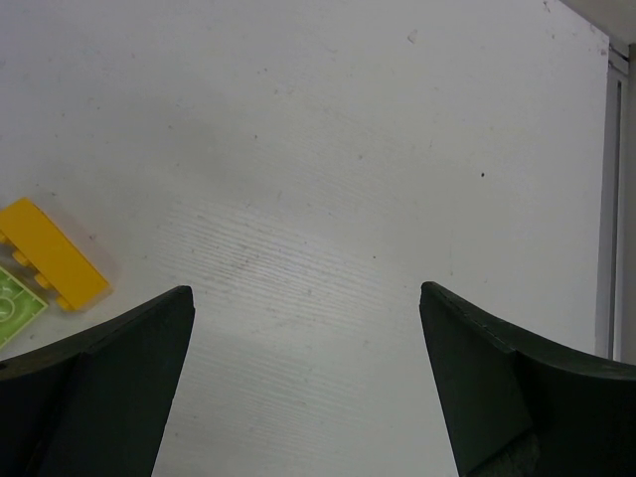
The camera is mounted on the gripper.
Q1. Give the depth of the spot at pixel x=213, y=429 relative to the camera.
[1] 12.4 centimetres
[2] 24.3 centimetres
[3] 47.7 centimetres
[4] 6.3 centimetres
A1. 2

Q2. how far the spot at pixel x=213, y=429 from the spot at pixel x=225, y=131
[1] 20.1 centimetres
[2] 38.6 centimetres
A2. 1

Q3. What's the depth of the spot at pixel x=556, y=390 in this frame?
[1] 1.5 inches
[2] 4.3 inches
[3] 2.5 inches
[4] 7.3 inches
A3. 3

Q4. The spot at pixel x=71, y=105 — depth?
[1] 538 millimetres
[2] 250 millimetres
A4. 2

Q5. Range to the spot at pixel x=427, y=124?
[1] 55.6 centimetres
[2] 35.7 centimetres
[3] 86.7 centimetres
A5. 2

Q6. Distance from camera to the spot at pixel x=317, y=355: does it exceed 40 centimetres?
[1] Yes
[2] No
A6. 2

